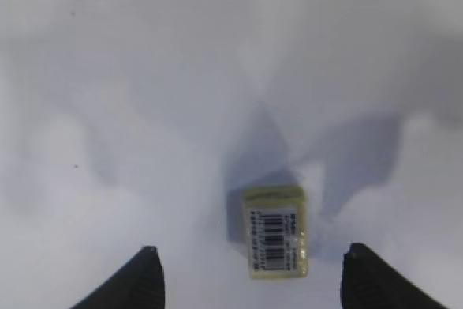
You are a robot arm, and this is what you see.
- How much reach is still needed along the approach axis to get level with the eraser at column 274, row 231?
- Something like 1.6 cm.
